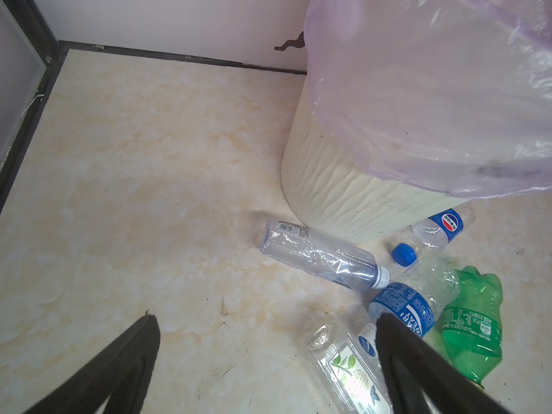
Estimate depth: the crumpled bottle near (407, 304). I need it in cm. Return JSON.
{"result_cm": 30.1}

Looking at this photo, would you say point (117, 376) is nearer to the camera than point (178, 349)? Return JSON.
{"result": true}

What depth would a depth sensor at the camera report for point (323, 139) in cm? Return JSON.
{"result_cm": 23.9}

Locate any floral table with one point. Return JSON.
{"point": null}

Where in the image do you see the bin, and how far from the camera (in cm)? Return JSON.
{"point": [342, 186], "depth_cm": 25.5}

